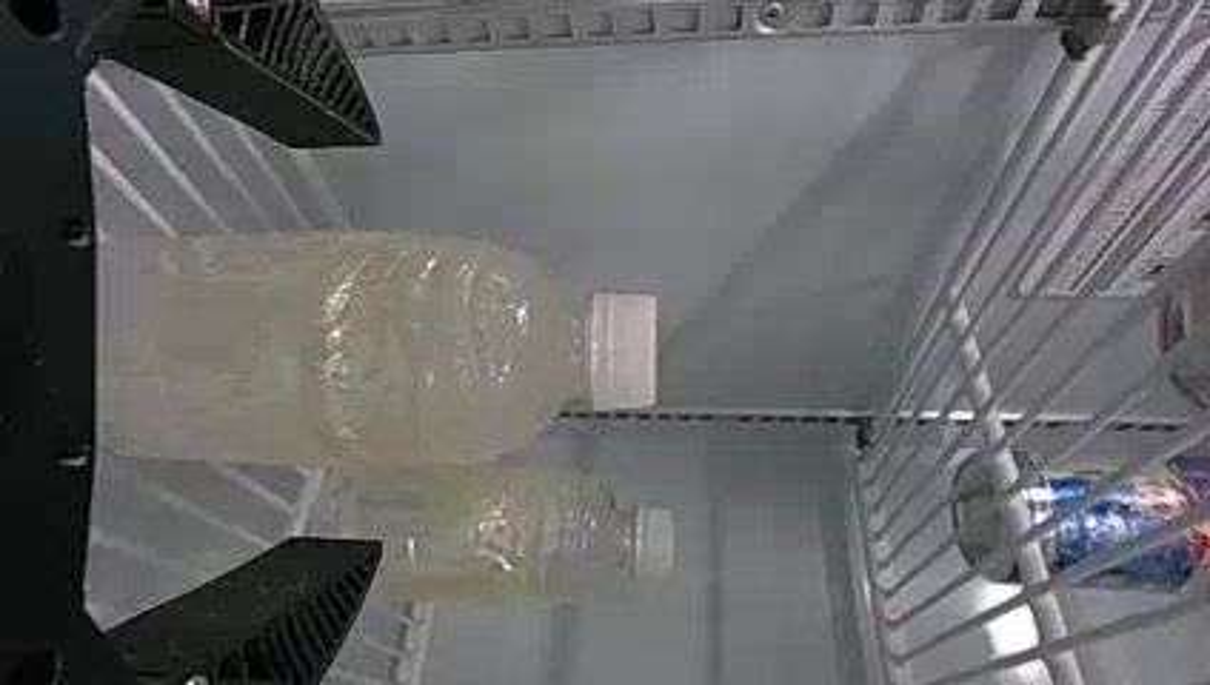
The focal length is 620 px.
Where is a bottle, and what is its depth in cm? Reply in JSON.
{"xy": [321, 349], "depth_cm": 14.5}
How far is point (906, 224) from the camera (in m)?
0.274
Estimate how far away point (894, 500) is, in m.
0.385
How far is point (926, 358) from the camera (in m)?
0.307
